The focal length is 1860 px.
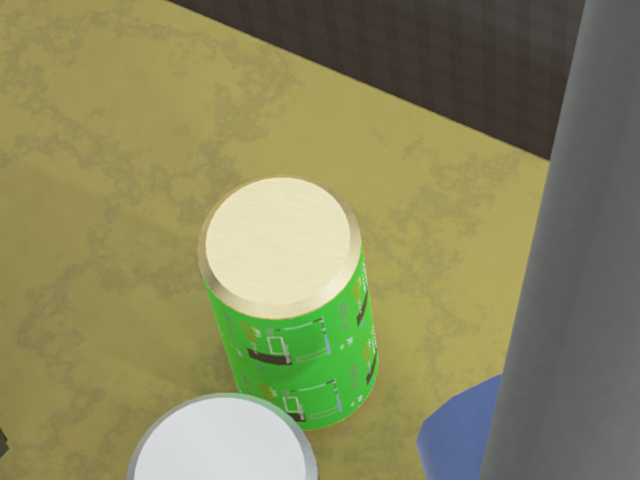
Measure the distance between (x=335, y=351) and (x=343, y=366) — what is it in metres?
0.018

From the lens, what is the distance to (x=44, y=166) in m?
0.915

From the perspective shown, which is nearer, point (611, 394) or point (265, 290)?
point (611, 394)

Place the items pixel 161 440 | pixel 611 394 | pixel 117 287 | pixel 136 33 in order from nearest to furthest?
pixel 611 394 < pixel 161 440 < pixel 117 287 < pixel 136 33

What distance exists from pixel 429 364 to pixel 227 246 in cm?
14.4

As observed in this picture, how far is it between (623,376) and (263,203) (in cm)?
30.6

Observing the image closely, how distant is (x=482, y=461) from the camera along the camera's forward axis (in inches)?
23.41

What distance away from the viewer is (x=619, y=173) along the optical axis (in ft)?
1.305

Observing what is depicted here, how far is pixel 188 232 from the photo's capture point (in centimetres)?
88.9

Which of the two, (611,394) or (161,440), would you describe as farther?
(161,440)

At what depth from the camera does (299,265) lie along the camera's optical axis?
737 millimetres

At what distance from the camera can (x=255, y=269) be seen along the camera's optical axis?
0.737m

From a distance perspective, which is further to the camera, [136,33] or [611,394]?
[136,33]

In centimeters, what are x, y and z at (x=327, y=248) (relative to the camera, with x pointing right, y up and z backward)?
(0.3, -0.3, -73.9)

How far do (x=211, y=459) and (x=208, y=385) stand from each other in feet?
0.453

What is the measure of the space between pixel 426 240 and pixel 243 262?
0.159 meters

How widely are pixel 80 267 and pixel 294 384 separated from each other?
0.497ft

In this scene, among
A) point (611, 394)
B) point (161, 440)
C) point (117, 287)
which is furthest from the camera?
point (117, 287)

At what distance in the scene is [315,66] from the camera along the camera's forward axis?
929 millimetres

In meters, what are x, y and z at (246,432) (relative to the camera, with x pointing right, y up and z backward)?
(-0.028, -0.074, -0.717)

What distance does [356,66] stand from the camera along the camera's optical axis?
1.164 meters

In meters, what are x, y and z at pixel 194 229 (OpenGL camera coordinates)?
(-0.060, 0.005, -0.890)

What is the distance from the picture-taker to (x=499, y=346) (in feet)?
2.776
